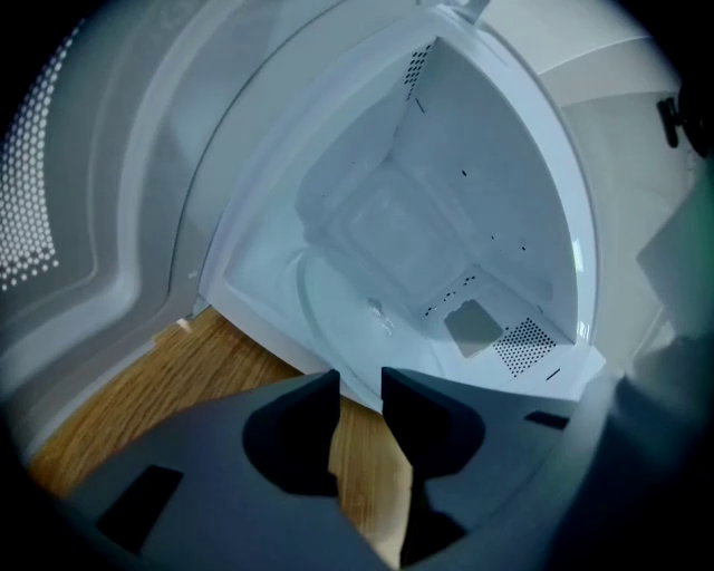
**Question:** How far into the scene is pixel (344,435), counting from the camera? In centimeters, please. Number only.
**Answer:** 11.8

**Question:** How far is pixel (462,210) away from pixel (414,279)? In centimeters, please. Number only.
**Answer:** 16.8

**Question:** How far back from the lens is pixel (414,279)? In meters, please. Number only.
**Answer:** 0.346

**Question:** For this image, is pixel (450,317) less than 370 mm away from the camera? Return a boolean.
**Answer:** True

